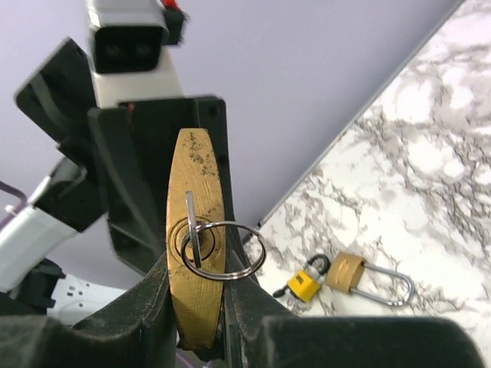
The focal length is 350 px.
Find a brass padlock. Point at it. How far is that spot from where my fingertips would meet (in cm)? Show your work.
Where the fingertips would meet: pixel (202, 257), depth ≈ 14.9 cm
Brass padlock: pixel (345, 272), depth ≈ 49.4 cm
Ahead = object depth - fingertip depth = 49.4 - 14.9 = 34.5 cm
Right of the fingertips ≈ 19.3 cm
Down from the fingertips ≈ 6.7 cm
Total distance = √(ahead² + right² + down²) = √(34.5² + 19.3² + 6.7²) = 40.1 cm
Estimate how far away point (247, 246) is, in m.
0.763
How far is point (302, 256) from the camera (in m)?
0.610
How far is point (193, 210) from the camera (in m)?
0.100
